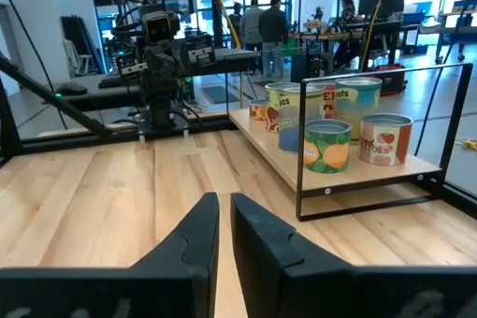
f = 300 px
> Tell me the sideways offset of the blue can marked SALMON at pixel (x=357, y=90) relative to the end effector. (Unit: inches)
right by 9.2 inches
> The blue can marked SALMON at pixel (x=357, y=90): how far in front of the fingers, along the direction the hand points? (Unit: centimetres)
approximately 37.3 centimetres
